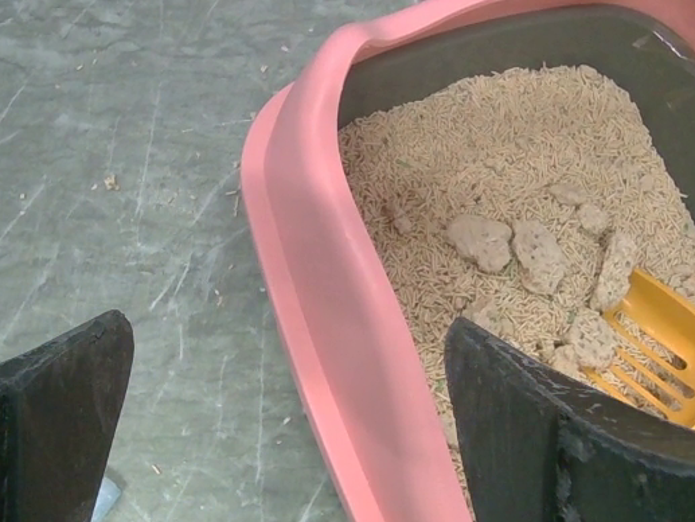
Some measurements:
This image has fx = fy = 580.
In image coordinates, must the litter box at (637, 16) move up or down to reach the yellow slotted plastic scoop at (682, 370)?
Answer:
Down.
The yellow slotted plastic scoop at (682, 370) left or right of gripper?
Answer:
Right.
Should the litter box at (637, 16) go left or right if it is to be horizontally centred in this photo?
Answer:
Left.
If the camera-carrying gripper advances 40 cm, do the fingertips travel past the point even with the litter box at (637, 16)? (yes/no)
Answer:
Yes.
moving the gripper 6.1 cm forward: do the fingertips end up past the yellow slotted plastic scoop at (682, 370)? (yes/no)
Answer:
No.
